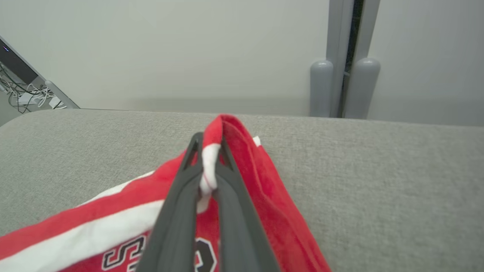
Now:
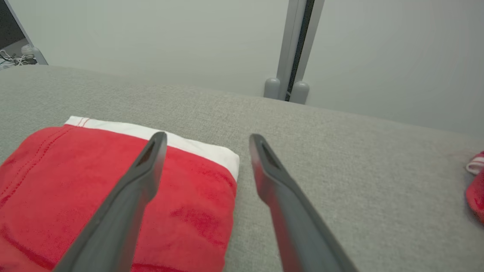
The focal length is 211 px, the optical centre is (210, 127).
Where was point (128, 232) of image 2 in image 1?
on the gripper
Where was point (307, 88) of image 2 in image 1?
[376, 65]
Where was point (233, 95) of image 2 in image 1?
[274, 133]
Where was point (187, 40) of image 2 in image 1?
[194, 37]
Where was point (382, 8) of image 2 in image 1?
out of view
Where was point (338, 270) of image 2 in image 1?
on the gripper
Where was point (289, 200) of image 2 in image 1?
on the gripper
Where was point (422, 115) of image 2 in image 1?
out of view
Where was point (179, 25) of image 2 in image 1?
[180, 21]
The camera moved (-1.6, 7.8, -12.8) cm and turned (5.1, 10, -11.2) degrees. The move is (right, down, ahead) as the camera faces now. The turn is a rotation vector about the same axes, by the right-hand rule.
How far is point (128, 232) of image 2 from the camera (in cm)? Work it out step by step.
In image 1: it moves with the camera, so can't triangulate
Depth ≈ 6.3 cm
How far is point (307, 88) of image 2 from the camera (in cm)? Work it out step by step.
In image 1: (376, 65)
Lens distortion: small
Without the rotation = (376, 65) rotated by (-5.1, -10, 11.2) degrees = (327, 116)
Shift in y = 116 - 88 = 28 px
Pixels from centre = 116 - 127 = -11 px
Depth = (focal length · move down - pixels from centre · move ahead) / shift = (211 · 7.8 - (-11) · (-12.8)) / 28 = (1645.8 - 140.8) / 28 = 1505 / 28 = 53.8 cm
